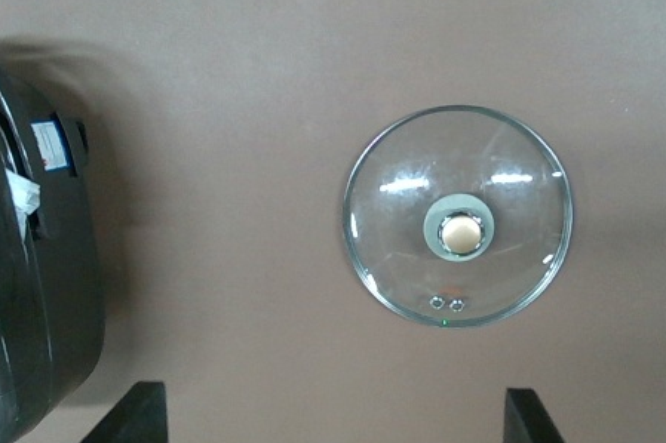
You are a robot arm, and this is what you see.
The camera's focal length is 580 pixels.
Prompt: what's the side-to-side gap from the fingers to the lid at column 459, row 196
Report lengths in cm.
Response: right by 9.7

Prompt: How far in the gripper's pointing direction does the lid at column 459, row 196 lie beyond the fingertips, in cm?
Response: 42.1

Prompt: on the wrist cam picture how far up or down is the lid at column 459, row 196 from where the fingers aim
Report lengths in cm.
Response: up by 3.1

